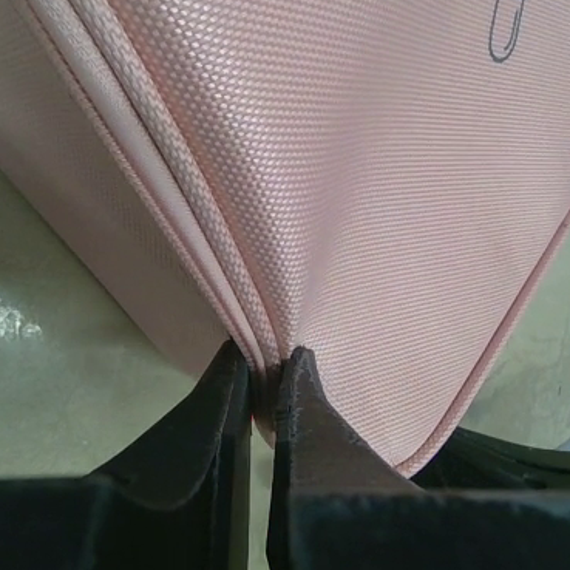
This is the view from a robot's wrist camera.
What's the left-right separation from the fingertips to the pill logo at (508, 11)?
70mm right
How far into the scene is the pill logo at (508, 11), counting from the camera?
175mm
